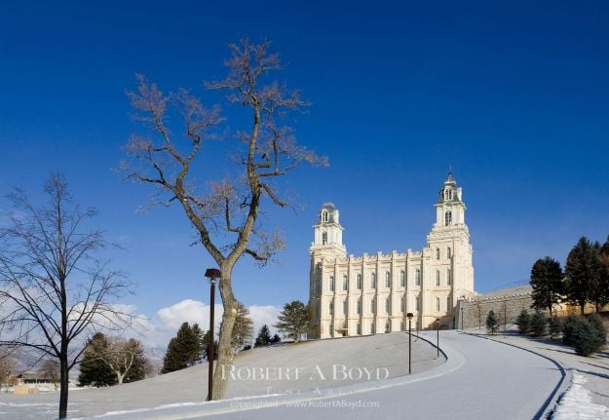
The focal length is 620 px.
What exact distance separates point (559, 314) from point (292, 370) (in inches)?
1368

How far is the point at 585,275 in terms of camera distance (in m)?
59.1

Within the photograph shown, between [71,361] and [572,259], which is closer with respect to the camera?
[71,361]

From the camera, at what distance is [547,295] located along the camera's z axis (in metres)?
65.3

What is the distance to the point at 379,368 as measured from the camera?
133 ft

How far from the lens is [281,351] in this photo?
214 feet

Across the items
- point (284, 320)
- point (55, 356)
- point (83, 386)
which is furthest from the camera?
point (284, 320)

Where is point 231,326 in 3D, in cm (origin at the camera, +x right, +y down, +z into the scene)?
(-201, 322, 1720)

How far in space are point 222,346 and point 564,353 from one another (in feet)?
101

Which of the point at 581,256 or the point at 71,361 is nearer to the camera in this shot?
the point at 71,361

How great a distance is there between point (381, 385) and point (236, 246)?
18.2ft

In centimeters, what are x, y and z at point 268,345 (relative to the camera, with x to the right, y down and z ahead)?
(-456, 1715, 7900)

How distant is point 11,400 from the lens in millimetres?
28375

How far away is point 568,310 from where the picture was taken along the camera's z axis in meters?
65.3

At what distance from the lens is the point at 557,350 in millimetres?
42812

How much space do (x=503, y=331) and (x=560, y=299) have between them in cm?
828

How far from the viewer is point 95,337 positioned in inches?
643

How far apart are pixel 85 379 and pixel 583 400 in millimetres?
58463

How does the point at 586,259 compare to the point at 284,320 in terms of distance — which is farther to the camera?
the point at 284,320

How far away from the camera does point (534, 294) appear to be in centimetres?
6706

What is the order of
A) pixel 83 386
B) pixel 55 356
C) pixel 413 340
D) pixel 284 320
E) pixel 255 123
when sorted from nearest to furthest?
pixel 55 356
pixel 255 123
pixel 413 340
pixel 83 386
pixel 284 320

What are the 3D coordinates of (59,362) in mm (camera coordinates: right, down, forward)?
(-6308, 3921, 16094)

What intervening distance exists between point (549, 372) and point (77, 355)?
57.4 ft
